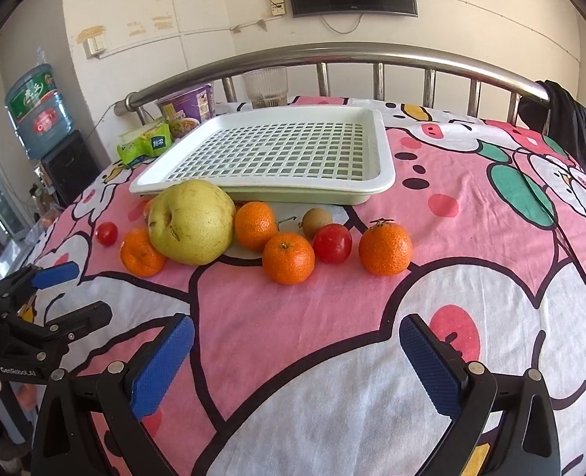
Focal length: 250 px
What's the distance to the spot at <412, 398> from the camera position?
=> ~10.5 cm.
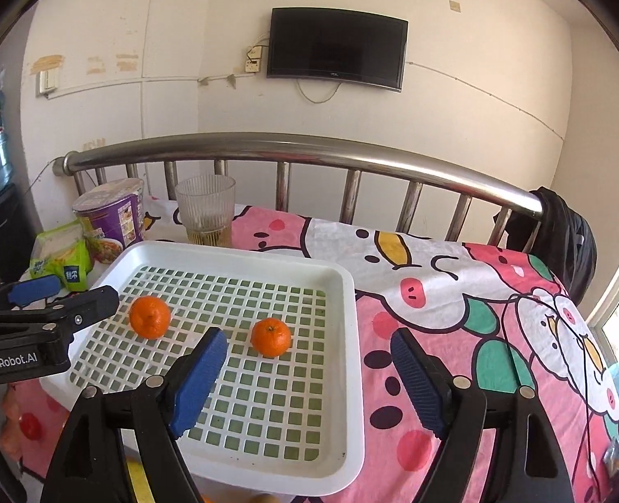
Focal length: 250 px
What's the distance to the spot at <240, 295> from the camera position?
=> ~28.5 cm.
